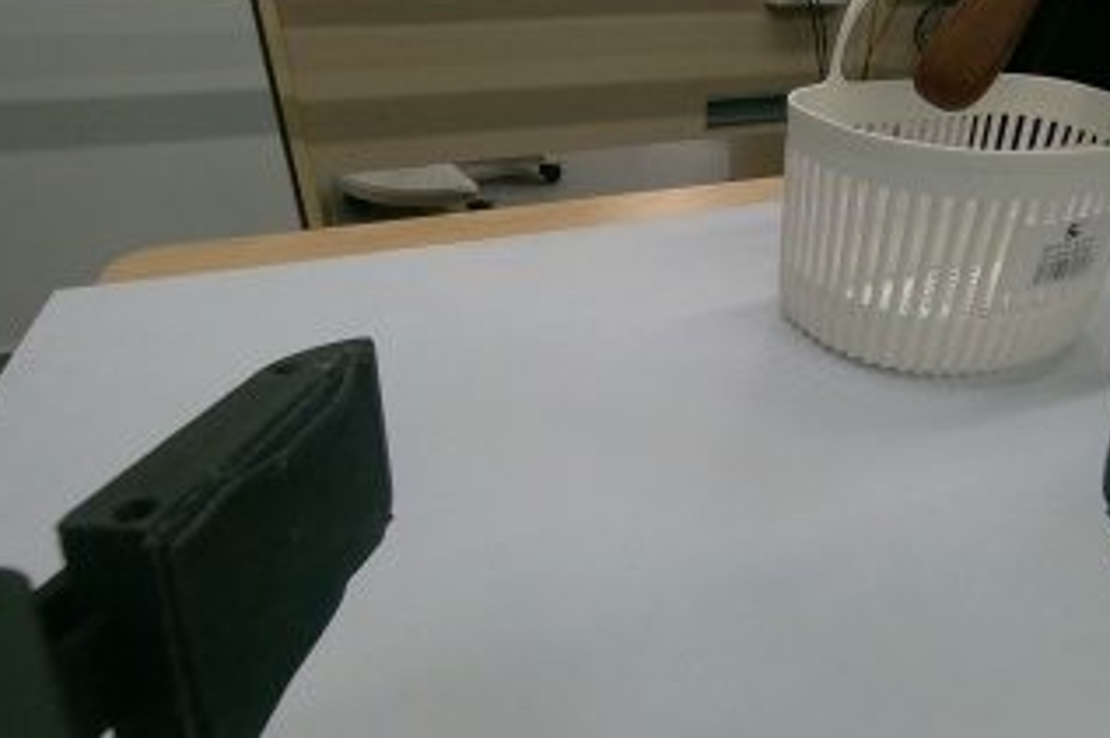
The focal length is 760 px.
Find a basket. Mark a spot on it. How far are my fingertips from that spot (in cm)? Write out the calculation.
Where the fingertips would meet: pixel (731, 369), depth ≈ 11.4 cm
Basket: pixel (957, 208), depth ≈ 27.9 cm
Ahead = object depth − fingertip depth = 27.9 − 11.4 = 16.5 cm
Right of the fingertips ≈ 9.7 cm
Down from the fingertips ≈ -4.8 cm
Total distance = √(ahead² + right² + down²) = √(16.5² + 9.7² + (-4.8)²) = 19.7 cm
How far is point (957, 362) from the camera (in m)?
0.312
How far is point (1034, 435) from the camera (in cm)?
28.9
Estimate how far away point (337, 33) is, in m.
1.247
